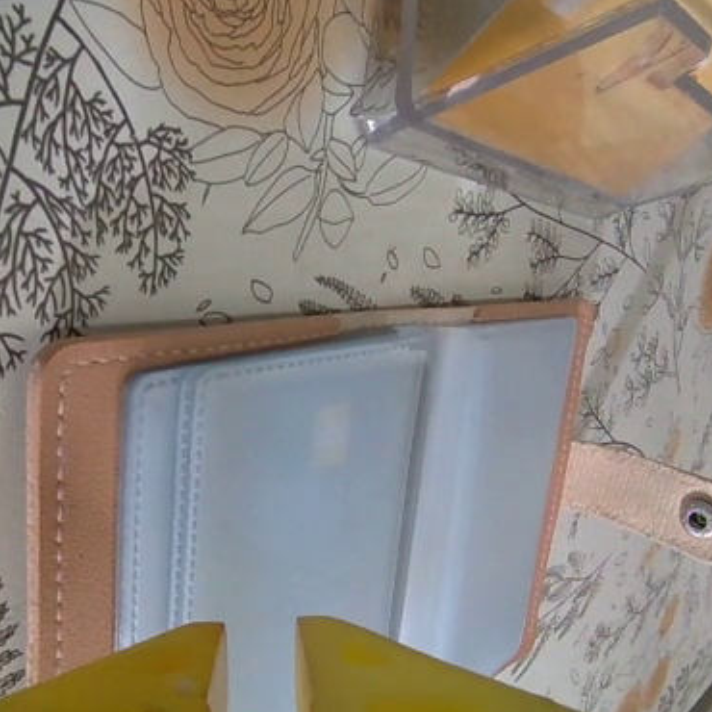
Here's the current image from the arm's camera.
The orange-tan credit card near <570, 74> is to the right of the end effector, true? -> yes
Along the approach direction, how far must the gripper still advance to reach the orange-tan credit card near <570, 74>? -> Roughly 6.5 centimeters ahead of the tips.
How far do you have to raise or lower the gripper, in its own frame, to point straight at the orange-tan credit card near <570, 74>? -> Move 6.4 centimeters up.
